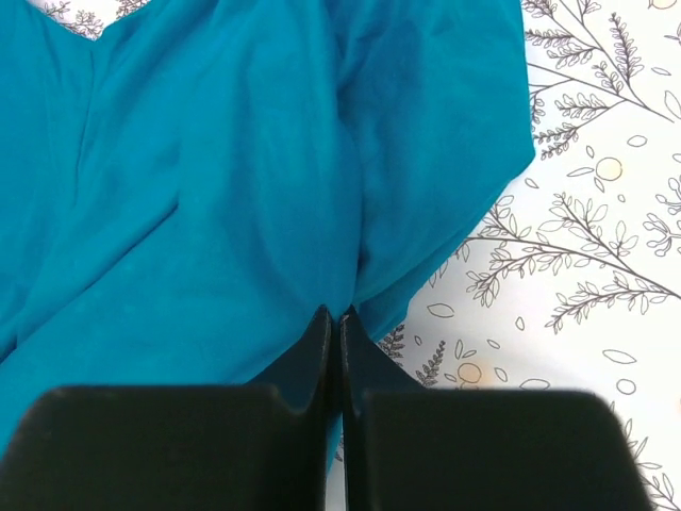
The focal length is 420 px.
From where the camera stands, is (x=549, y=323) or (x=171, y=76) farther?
(x=171, y=76)

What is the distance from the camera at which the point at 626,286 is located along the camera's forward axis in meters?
0.153

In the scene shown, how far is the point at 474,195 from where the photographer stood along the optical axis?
0.504ft

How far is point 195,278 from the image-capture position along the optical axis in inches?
6.63

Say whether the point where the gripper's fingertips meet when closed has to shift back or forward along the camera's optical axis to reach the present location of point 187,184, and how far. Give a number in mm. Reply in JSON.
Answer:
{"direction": "forward", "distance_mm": 21}

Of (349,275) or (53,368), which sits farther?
(53,368)

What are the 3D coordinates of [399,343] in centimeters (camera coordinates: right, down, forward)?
(2.4, 3.4, 17.0)

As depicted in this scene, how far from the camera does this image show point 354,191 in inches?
6.28

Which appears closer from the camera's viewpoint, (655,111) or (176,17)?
(655,111)

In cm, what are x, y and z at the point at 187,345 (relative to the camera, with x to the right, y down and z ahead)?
(-6.2, 3.4, 16.8)

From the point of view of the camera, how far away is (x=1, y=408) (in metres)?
0.177

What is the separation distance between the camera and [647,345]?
0.152m

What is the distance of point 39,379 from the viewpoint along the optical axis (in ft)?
0.572

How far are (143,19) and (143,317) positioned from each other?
0.133 metres

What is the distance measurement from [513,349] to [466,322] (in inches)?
0.80

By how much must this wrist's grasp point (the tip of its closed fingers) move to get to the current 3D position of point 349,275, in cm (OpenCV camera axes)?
(0.4, -1.4, 0.2)

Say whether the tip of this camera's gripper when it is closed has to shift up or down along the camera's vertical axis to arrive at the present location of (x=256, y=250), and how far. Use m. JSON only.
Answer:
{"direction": "up", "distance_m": 0.023}

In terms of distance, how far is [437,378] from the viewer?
0.549 feet

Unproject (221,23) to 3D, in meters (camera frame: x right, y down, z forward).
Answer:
(-0.051, -0.102, 0.178)

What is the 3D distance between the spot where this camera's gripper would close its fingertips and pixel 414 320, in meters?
0.037

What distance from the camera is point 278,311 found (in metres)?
0.161

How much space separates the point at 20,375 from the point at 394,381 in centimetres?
17.7

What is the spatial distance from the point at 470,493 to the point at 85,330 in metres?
0.187

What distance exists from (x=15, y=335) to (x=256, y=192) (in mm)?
128

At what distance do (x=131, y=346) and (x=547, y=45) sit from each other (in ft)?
0.669
